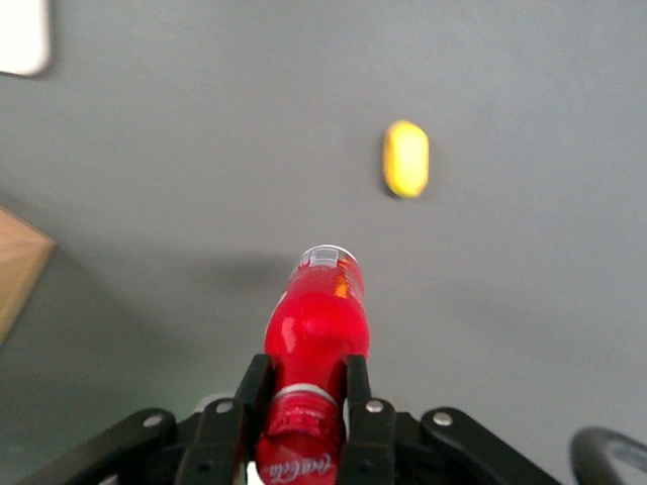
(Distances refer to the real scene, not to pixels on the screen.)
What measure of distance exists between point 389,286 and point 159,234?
308 mm

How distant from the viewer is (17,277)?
47.6cm

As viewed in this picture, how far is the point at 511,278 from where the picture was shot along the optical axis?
1.668 ft

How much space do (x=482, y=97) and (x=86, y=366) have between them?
25.26 inches

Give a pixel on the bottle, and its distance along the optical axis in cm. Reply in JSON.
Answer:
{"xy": [315, 334], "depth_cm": 14.5}

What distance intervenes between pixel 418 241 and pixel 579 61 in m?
0.275

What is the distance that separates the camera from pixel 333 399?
0.410ft

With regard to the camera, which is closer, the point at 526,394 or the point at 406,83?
the point at 406,83

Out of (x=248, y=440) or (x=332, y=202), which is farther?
(x=332, y=202)

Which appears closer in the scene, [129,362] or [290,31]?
[290,31]

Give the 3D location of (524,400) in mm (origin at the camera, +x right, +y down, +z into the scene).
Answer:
(282, 227, 555)

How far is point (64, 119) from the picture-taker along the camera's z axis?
47.0 centimetres

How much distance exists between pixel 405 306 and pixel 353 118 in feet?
0.826

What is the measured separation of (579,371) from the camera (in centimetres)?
54.1

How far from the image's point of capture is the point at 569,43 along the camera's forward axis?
435mm

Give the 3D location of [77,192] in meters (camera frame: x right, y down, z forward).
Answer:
(-0.320, -0.065, 0.492)

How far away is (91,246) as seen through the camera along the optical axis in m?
0.510

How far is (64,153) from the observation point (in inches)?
18.90
